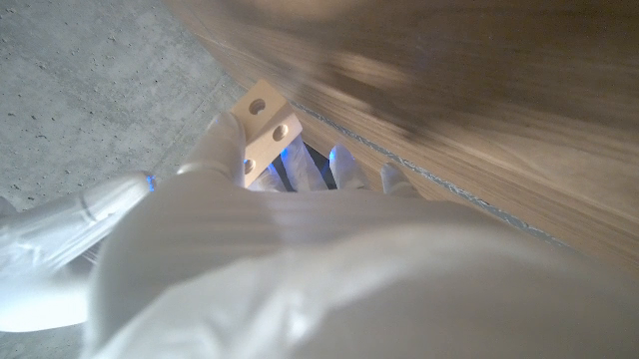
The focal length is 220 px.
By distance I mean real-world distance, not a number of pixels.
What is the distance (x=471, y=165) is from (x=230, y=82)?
2.391 ft

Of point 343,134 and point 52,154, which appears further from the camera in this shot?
point 52,154

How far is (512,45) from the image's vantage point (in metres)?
0.086

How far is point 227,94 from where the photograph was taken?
72.2 centimetres

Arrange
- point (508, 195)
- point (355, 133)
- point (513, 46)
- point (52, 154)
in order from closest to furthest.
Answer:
point (513, 46) → point (508, 195) → point (355, 133) → point (52, 154)

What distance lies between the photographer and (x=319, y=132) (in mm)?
444

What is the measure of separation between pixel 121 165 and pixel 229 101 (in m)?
0.351

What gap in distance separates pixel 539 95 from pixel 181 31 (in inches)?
29.31

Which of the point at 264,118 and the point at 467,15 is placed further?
the point at 264,118

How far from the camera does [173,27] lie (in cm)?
57.3

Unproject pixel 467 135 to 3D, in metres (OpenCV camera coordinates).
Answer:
(0.100, -0.030, 0.145)

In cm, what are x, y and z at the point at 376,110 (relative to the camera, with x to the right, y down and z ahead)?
(5.7, -6.3, 20.3)

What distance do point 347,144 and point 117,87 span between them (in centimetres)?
60.9

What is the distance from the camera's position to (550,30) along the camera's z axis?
0.075 meters

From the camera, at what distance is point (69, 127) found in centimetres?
53.9

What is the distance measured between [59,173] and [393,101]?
2.662 feet

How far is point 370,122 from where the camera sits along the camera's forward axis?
0.233 m

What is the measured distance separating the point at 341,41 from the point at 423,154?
0.383 ft

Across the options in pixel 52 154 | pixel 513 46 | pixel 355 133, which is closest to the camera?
pixel 513 46

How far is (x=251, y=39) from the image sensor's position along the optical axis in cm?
29.0

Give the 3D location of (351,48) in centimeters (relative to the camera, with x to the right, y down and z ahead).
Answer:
(2.6, -8.9, 15.7)

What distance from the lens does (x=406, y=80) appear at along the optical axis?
143mm

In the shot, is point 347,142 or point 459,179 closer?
point 459,179
